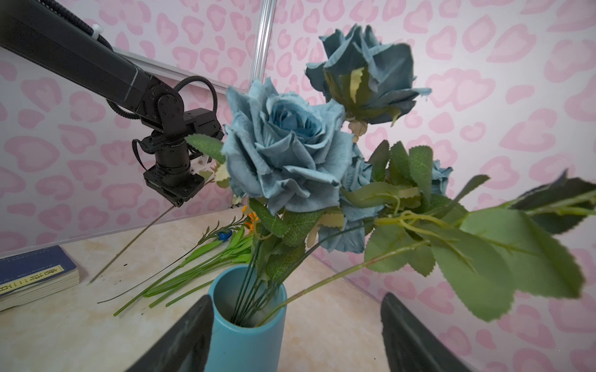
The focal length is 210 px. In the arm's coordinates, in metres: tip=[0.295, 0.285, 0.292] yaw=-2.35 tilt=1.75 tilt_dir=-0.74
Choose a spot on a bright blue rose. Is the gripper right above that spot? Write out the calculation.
Bright blue rose: pixel (286, 146)
Going straight down, the gripper lands: below the image
Offset right in the image ≈ -0.017 m
Offset up in the image ≈ 0.040 m
Image right, in the arm's axes = (cos(yaw), sin(yaw)) = (cos(-2.35), sin(-2.35)) = (-0.703, -0.711)
Image up, in the arm's axes = (-sin(yaw), cos(yaw)) = (0.711, -0.703)
Move = offset right * image right + offset up * image up = -0.017 * (-0.703, -0.711) + 0.040 * (0.711, -0.703) = (0.040, -0.016) m
Target = tip + move = (0.295, 0.285) + (0.040, -0.016) = (0.335, 0.269) m
Length of the move = sqrt(0.040^2 + (-0.016)^2) = 0.043 m
Lined up (within 0.02 m)? 0.043 >= 0.02, so no
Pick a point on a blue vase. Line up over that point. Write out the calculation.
Blue vase: pixel (243, 349)
Going straight down, the gripper lands: below the image
Offset right in the image ≈ -0.020 m
Offset up in the image ≈ 0.045 m
Image right, in the arm's axes = (cos(yaw), sin(yaw)) = (cos(-2.35), sin(-2.35)) = (-0.703, -0.711)
Image up, in the arm's axes = (-sin(yaw), cos(yaw)) = (0.711, -0.703)
Move = offset right * image right + offset up * image up = -0.020 * (-0.703, -0.711) + 0.045 * (0.711, -0.703) = (0.046, -0.017) m
Target = tip + move = (0.295, 0.285) + (0.046, -0.017) = (0.341, 0.268) m
Length of the move = sqrt(0.046^2 + (-0.017)^2) = 0.049 m
Lined up to begin with (within 0.02 m)? 0.049 >= 0.02, so no
